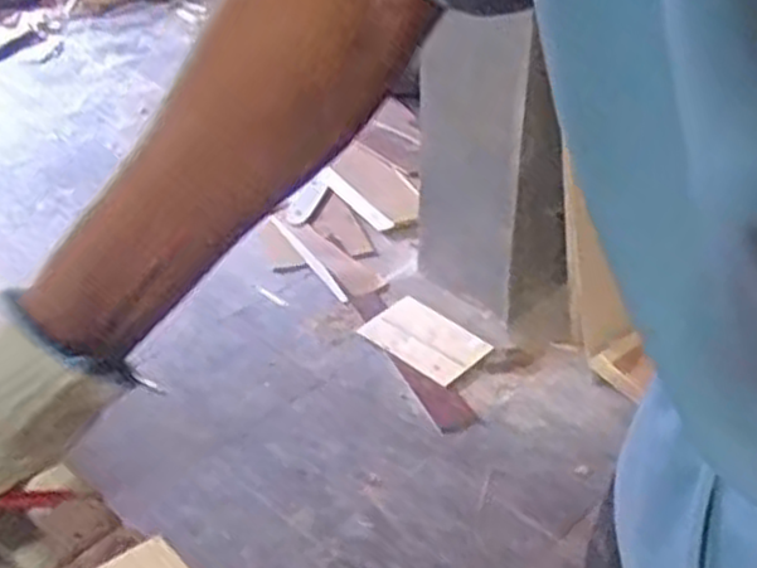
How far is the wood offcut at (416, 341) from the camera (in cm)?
193.5
